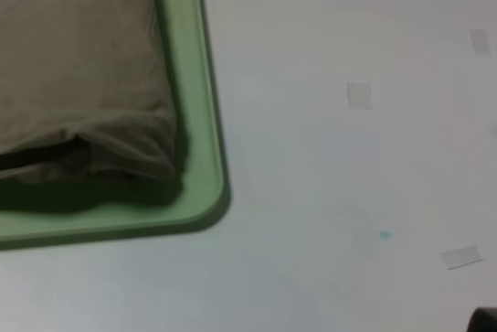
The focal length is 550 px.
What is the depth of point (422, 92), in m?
0.464
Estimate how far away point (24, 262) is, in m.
0.394
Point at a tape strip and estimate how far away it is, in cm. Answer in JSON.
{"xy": [464, 257], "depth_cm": 38.6}
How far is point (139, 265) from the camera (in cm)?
39.0
